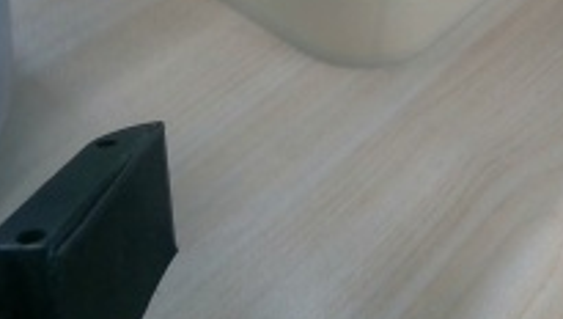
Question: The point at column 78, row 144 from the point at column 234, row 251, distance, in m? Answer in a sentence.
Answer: Between the point at column 78, row 144 and the point at column 234, row 251, the distance is 0.05 m.

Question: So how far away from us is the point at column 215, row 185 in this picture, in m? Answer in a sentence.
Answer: The point at column 215, row 185 is at a depth of 0.15 m.

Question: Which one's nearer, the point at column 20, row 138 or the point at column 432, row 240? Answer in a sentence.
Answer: Between the point at column 20, row 138 and the point at column 432, row 240, the one more in the foreground is the point at column 432, row 240.

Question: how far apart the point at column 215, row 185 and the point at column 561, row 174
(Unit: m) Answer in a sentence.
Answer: Between the point at column 215, row 185 and the point at column 561, row 174, the distance is 0.09 m.

